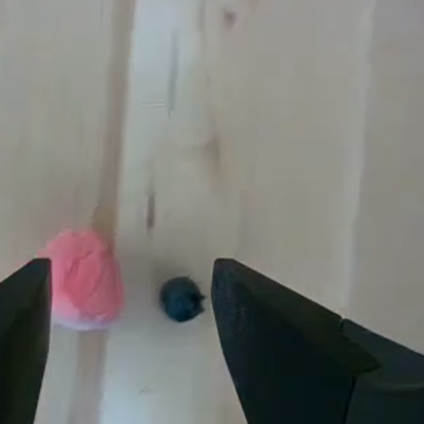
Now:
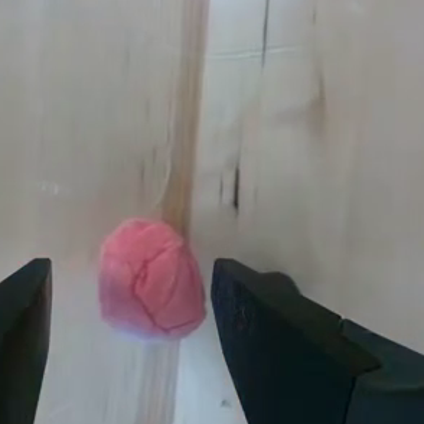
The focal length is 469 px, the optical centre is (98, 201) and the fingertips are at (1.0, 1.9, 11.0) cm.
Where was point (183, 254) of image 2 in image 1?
[106, 257]
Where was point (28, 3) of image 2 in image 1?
out of view
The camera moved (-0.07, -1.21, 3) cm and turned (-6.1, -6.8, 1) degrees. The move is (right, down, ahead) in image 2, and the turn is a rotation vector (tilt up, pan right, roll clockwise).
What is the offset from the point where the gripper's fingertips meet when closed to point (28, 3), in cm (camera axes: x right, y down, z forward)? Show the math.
In image 1: out of view, so can't triangulate
Estimated depth ≈ 12.7 cm
Right of the camera = (x - centre x) * depth / focal length = (28 - 98) * 12.7 / 469 = -1.9 cm
Down from the camera = (y - centre y) * depth / focal length = (3 - 201) * 12.7 / 469 = -5.4 cm
From the fingertips = (right, down, depth) - fingertips = (-1.9, -5.4, 12.7) - (1.0, 1.9, 11.0) = (-2.9, -7.3, 1.7) cm
Between the fingers? no
